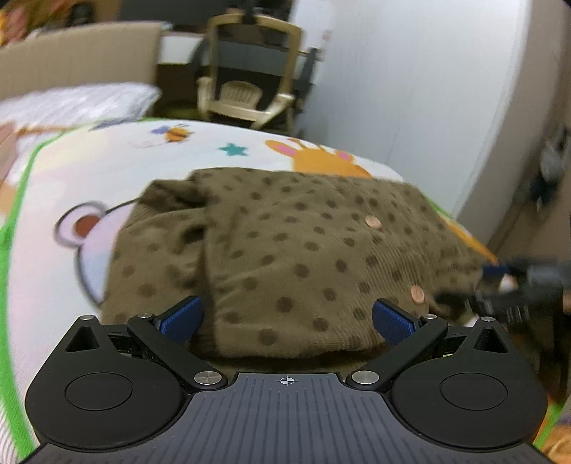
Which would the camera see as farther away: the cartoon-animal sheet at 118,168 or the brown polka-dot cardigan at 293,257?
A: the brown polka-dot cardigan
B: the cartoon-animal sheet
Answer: B
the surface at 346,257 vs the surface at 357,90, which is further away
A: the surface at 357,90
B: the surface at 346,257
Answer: A
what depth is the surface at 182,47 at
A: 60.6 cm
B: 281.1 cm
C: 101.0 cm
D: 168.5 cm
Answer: C
